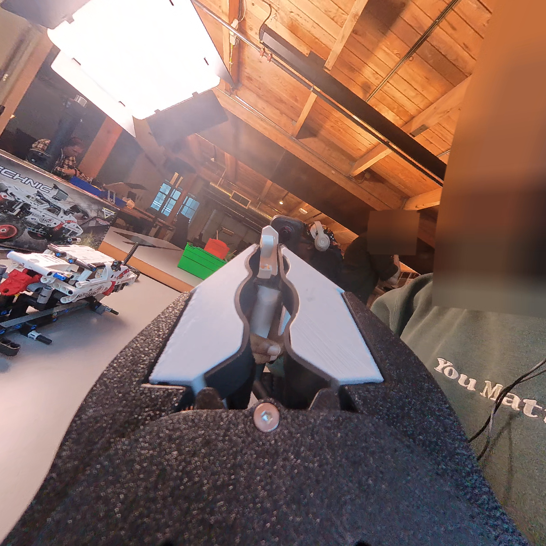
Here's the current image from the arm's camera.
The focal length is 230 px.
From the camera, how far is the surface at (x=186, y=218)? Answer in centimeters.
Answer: It's about 359.8 cm away.
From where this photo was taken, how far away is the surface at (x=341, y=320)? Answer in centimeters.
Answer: The depth is 8.3 cm.
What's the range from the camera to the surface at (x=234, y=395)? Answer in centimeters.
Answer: Close to 26.5 cm.
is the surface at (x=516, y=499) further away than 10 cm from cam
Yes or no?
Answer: Yes.
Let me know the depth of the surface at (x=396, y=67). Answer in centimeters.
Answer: The camera is 235.2 cm from the surface at (x=396, y=67).
